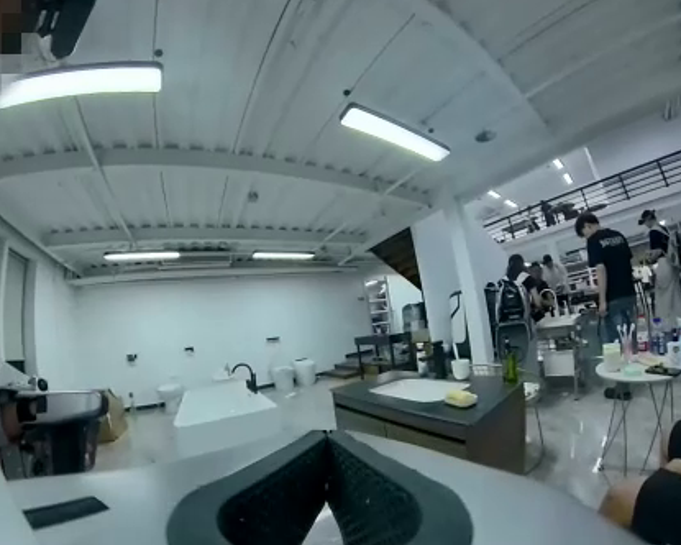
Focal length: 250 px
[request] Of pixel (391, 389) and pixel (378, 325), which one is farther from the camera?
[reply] Pixel (378, 325).
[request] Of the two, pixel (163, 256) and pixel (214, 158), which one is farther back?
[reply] Pixel (163, 256).
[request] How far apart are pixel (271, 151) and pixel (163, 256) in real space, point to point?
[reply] ~2.51 m.
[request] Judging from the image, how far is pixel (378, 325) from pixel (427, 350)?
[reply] ~4.85 m.
